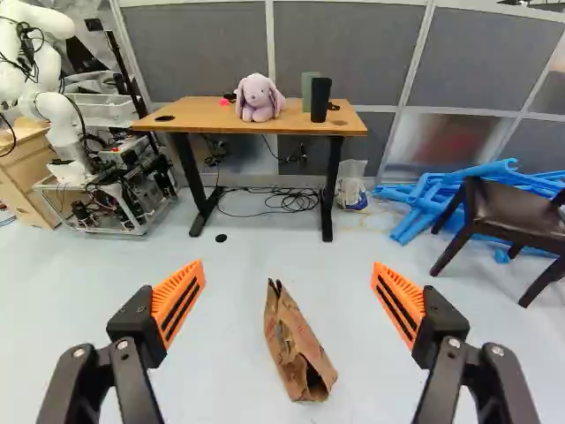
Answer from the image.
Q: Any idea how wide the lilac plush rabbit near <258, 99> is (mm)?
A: 209
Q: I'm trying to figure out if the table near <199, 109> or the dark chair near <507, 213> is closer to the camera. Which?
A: dark chair
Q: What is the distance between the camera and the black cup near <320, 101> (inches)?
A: 37.1
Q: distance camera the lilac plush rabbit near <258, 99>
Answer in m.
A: 0.895
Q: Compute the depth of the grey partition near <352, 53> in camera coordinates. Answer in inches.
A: 47.5
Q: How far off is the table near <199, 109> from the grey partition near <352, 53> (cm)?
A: 92.2
